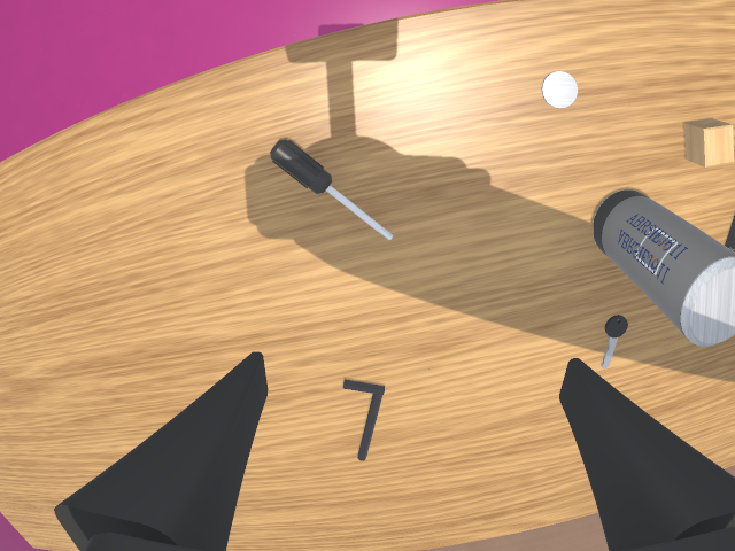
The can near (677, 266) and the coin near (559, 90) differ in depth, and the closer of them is the can.
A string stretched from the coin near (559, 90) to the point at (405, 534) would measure 18.1 in.
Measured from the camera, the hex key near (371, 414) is 15.5 in away.
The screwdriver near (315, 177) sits 11.9 in from the camera.
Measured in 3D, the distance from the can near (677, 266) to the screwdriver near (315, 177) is 8.7 in.
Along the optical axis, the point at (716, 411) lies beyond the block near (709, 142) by 5.4 in.
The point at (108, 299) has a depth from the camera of 14.3 in.
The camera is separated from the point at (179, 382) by 15.6 in.
